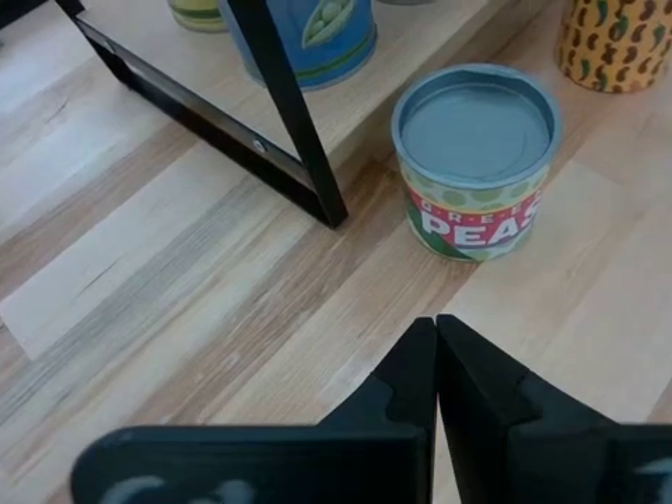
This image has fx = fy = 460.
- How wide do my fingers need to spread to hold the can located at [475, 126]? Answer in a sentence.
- From the image, the width of the can located at [475, 126] is estimated at 2.3 inches.
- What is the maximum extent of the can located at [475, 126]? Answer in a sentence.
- The estimate for the length of the can located at [475, 126] is 3.2 inches.
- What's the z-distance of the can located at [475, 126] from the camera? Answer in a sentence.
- The distance from the camera to the can located at [475, 126] comes out to 7.1 inches.
